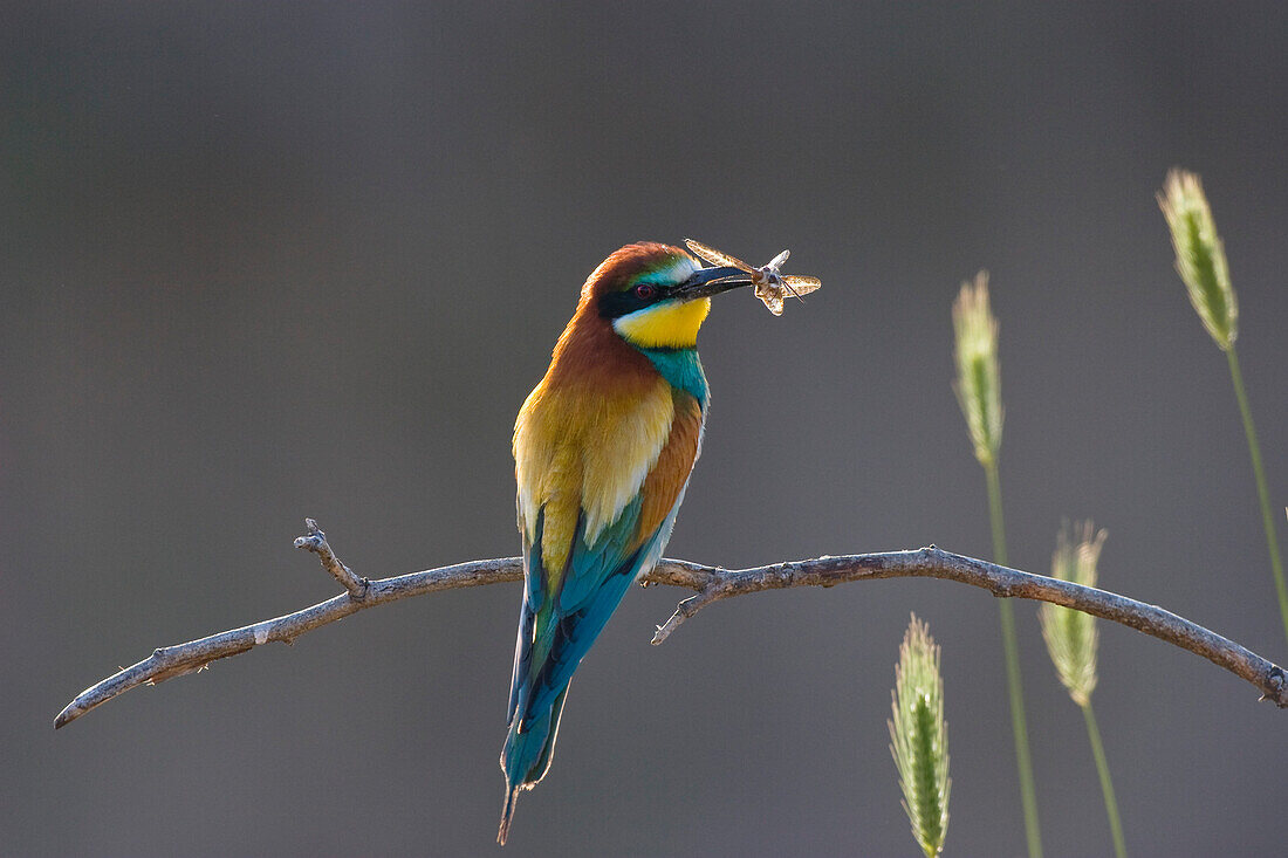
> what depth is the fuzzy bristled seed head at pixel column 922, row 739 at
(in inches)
That's 23.2 in.
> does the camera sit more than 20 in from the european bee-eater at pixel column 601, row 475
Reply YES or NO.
YES
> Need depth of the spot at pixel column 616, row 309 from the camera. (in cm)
Close to 79.0 cm.
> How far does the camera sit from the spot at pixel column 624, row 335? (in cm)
It's 78.4 cm away.
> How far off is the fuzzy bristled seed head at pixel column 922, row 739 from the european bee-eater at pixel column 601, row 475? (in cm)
19.0 cm or so.
